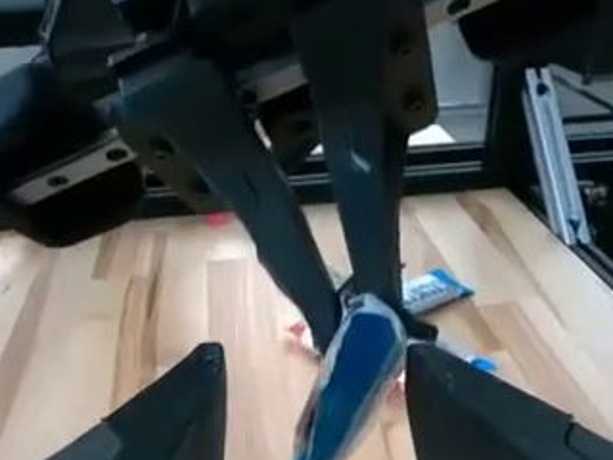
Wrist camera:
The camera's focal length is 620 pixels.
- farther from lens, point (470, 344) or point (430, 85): point (470, 344)
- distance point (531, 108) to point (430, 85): 398 mm
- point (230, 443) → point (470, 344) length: 160 mm
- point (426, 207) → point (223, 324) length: 230 mm
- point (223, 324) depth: 401 mm
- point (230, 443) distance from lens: 310 mm
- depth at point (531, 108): 527 mm
